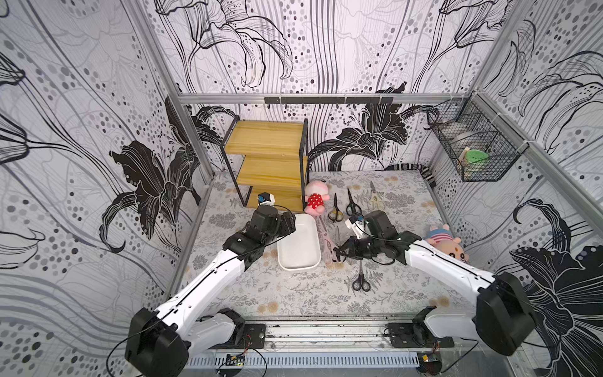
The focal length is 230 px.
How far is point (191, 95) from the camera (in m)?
0.93
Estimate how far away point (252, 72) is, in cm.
87.8
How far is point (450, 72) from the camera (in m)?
0.89
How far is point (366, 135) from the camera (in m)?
1.11
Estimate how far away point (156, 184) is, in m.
0.83
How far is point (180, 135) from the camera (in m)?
0.99
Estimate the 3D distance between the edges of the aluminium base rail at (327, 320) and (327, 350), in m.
0.08
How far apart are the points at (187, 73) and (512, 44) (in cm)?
115.0
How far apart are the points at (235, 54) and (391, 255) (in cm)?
85.1
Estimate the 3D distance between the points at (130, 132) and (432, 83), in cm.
109.6
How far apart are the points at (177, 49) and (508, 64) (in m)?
1.15
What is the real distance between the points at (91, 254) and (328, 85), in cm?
93.6
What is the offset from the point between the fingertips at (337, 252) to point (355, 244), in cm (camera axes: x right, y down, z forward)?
4.6, -4.9, -8.4
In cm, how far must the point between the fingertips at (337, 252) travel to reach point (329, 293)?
16.4
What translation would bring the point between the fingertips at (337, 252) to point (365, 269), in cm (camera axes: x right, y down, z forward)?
12.1, 8.8, 8.8
